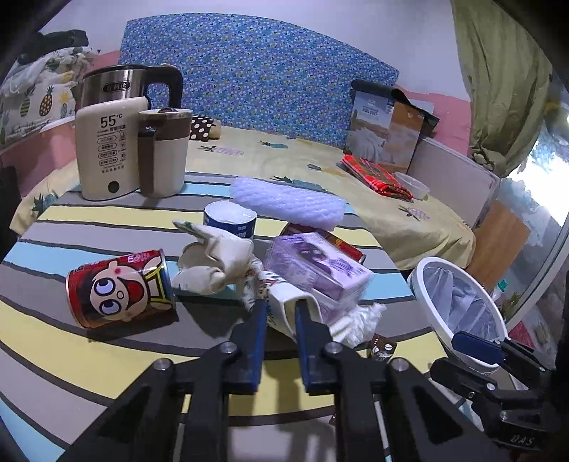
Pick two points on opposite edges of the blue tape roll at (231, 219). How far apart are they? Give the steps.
Physical size ≈ 5.1 cm
Opposite edges: (204, 208), (255, 227)
Apparent size = sqrt((255 - 204)^2 + (227 - 208)^2) = 54 px
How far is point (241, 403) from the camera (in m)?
0.121
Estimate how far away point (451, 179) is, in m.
0.955
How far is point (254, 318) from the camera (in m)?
0.099
